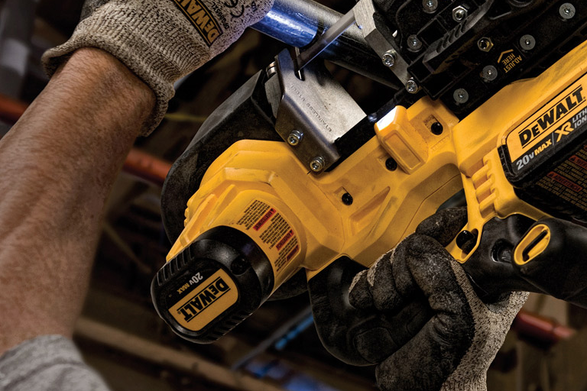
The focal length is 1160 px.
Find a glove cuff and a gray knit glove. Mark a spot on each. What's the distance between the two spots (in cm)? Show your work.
Glove cuff: at (131, 53), depth ≈ 67.2 cm
Gray knit glove: at (437, 354), depth ≈ 68.9 cm
Difference across the image ≈ 25.2 cm
Depth difference = 68.9 - 67.2 = 1.7 cm
Straight-line distance = sqrt(difference across the image^2 + depth difference^2) = sqrt(25.2^2 + 1.7^2) = 25.3 cm
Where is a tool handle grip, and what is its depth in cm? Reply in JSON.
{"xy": [489, 275], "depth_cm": 68.2}
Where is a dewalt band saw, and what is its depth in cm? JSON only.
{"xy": [442, 121], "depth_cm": 74.4}
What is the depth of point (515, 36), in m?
0.694
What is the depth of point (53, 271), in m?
0.594
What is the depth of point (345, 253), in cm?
78.5
